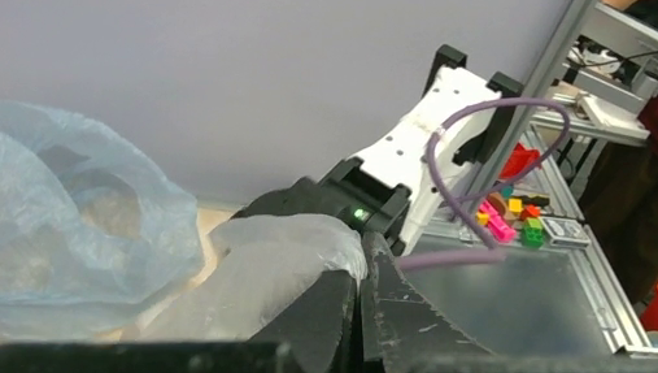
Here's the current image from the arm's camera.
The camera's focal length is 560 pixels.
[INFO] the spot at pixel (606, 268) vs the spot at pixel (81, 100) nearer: The spot at pixel (81, 100).
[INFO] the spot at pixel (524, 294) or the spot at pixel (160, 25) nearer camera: The spot at pixel (160, 25).
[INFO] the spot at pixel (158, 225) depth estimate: 72.4 centimetres.
